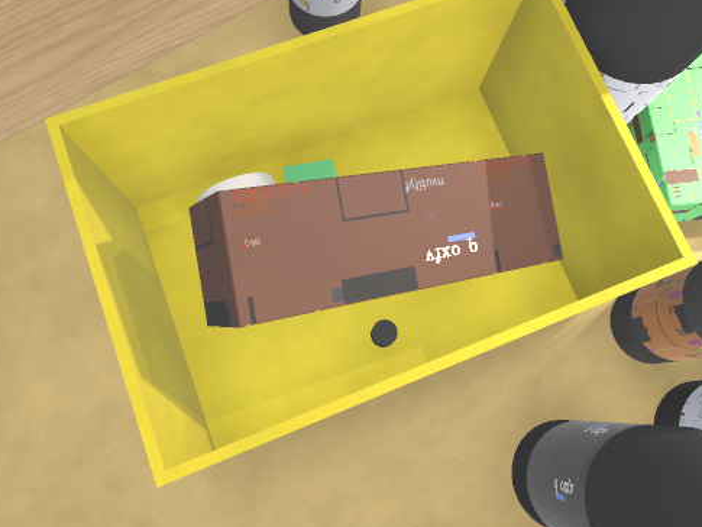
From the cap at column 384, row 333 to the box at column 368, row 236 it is 145 millimetres.
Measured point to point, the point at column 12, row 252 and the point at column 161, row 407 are 228 millimetres apart.
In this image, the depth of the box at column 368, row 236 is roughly 391 millimetres.
